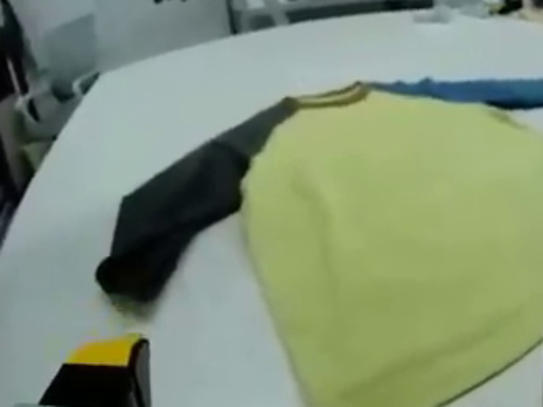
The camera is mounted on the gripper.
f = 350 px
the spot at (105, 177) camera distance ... 42.6 centimetres
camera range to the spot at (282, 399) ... 18.1 centimetres
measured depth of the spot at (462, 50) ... 63.7 centimetres
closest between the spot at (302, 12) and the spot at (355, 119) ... the spot at (355, 119)
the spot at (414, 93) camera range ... 46.4 centimetres
